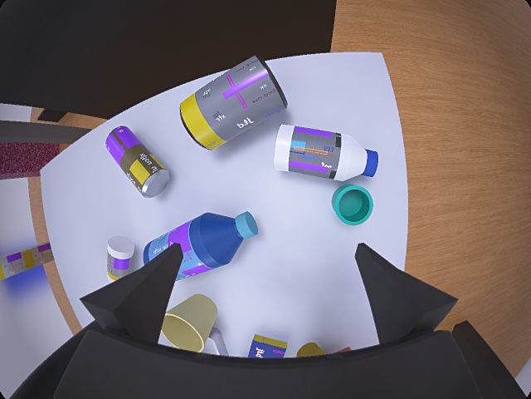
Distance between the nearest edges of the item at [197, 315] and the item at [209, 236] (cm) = 3.7
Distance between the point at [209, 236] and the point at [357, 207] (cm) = 18.1
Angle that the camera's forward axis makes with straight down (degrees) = 14
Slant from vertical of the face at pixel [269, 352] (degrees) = 80
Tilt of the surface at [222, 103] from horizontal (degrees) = 19
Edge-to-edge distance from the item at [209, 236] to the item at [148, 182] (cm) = 5.8
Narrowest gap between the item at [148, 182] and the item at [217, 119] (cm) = 7.7
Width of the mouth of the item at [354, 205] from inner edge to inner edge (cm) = 3.6
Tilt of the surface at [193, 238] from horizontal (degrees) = 24
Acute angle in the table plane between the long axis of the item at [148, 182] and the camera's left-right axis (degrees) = 39
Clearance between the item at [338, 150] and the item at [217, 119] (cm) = 1.5
